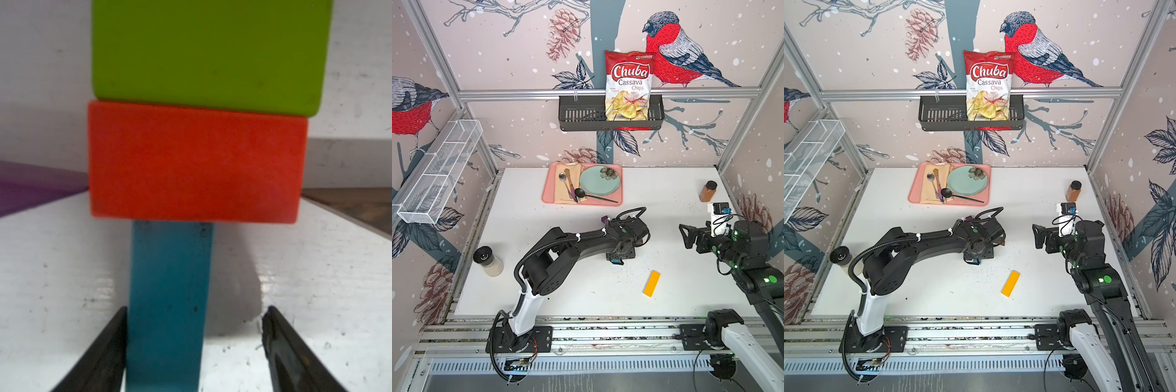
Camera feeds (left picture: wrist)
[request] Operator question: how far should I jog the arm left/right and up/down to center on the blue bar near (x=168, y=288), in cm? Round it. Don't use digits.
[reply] one centimetre to the left, two centimetres up
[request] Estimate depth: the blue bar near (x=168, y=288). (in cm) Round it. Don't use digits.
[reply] eight centimetres
